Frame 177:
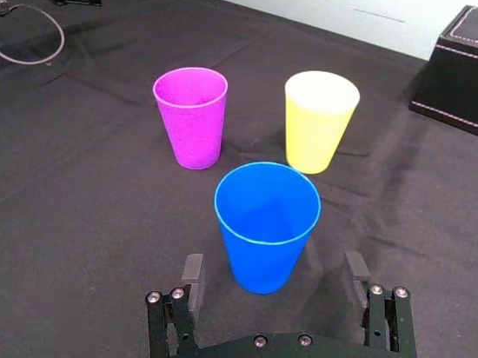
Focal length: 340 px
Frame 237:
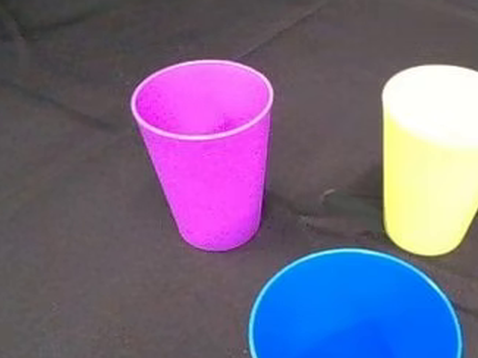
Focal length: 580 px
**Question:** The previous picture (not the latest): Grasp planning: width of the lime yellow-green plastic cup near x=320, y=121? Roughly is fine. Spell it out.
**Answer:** fifty-six millimetres

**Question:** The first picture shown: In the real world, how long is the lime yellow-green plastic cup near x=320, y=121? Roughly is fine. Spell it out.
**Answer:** ninety-five millimetres

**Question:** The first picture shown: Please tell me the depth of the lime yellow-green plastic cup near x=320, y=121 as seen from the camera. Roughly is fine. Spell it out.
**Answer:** two hundred seventy-nine millimetres

